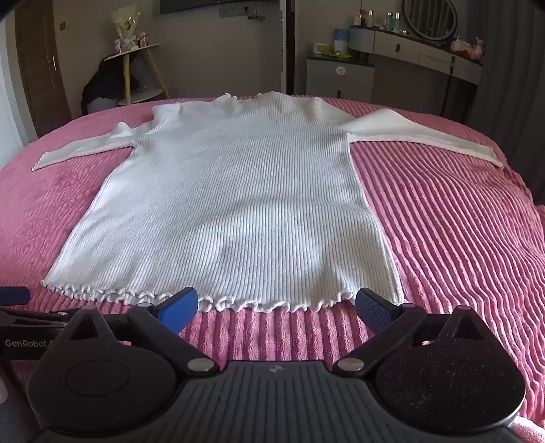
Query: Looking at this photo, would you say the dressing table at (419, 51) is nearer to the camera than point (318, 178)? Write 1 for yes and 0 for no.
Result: 0
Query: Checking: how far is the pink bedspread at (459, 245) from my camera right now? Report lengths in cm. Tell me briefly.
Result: 27 cm or so.
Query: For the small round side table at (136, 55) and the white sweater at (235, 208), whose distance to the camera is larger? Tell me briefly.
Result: The small round side table, I'd say.
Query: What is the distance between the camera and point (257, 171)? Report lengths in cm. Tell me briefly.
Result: Close to 38 cm.
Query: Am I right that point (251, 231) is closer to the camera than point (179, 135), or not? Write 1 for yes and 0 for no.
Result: 1
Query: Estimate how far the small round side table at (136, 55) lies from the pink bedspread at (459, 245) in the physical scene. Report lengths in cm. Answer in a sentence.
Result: My estimate is 242 cm.
